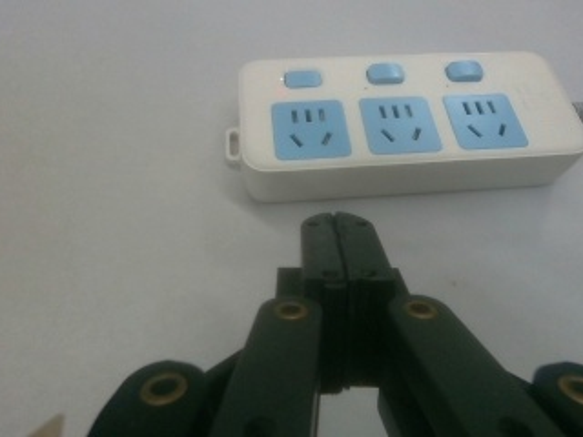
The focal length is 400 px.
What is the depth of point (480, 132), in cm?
18.6
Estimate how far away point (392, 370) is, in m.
0.07
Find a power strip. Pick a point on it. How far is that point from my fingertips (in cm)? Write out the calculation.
Where the fingertips would meet: pixel (329, 241), depth ≈ 11.2 cm
Power strip: pixel (409, 124), depth ≈ 18.7 cm
Ahead = object depth - fingertip depth = 18.7 - 11.2 = 7.5 cm
Right of the fingertips ≈ 4.3 cm
Down from the fingertips ≈ -5.1 cm
Total distance = √(ahead² + right² + down²) = √(7.5² + 4.3² + (-5.1)²) = 10.0 cm
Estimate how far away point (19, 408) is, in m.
0.15
